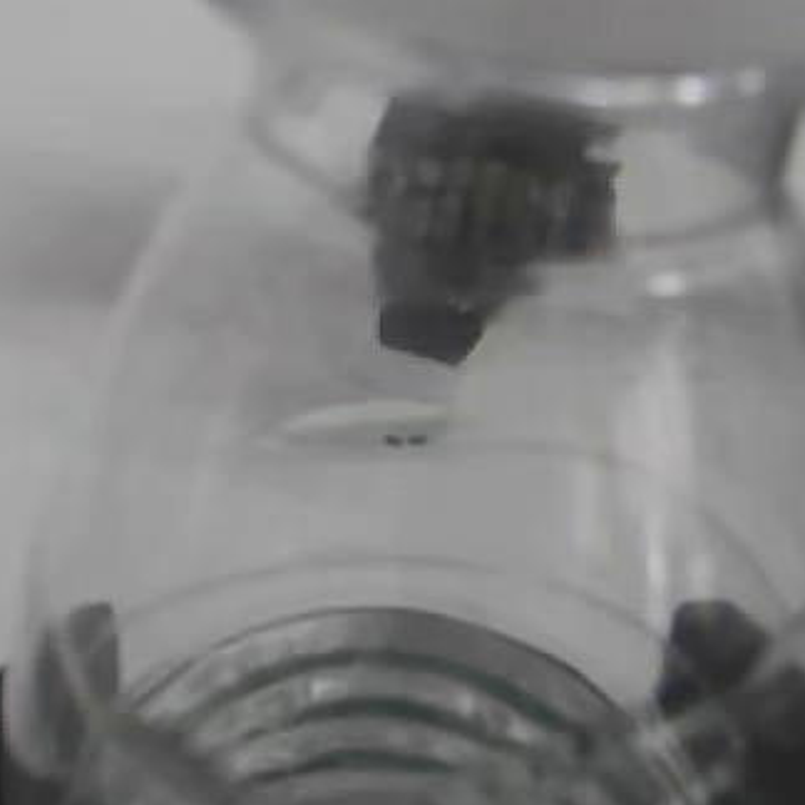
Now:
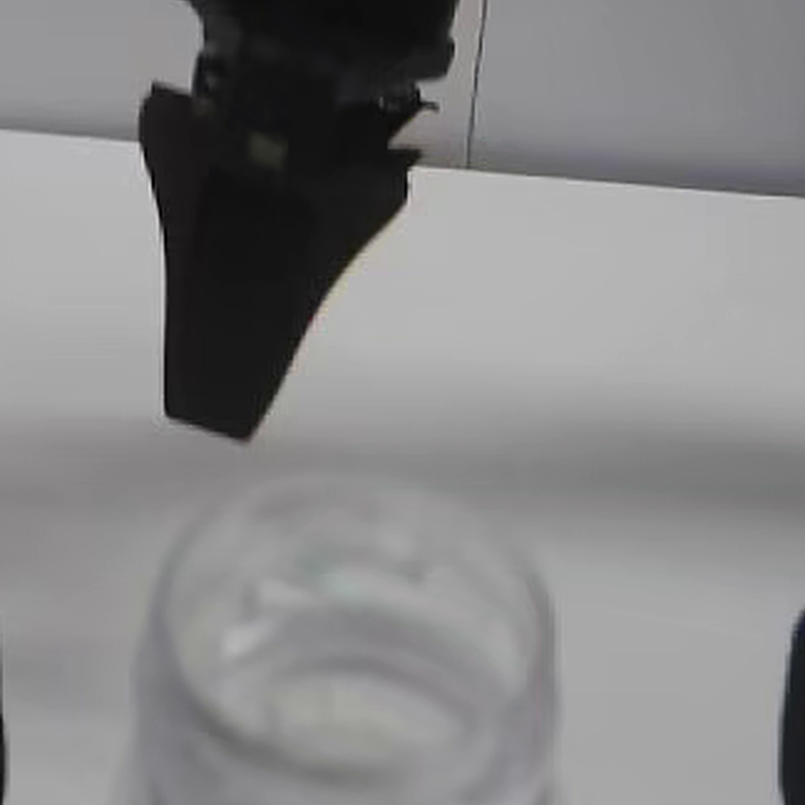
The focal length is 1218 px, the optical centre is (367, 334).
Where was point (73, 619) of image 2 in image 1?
[183, 347]
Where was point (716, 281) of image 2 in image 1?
out of view
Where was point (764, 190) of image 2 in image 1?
out of view
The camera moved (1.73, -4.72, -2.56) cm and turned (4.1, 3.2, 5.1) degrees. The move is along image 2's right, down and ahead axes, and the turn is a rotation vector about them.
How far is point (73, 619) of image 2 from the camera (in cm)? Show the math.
Same point in image 1: (183, 347)
Lens distortion: small
With the camera's turn undone = (183, 347) rotated by (-4.1, -3.2, -5.1) degrees = (118, 454)
Shift in y = 454 − 619 = -165 px
Pixels from centre = 454 − 334 = 120 px
Depth = (focal length × move down − pixels from centre × move ahead) ÷ shift = (1218 × (-4.72) − 120 × (-2.56)) ÷ (-165) = (-5748.96 − (-307.2)) ÷ (-165) = -5441.76 ÷ (-165) = 33.0 cm
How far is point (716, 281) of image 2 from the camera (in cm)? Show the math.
Same point in image 1: out of view, so can't triangulate
Depth ≈ 55.4 cm
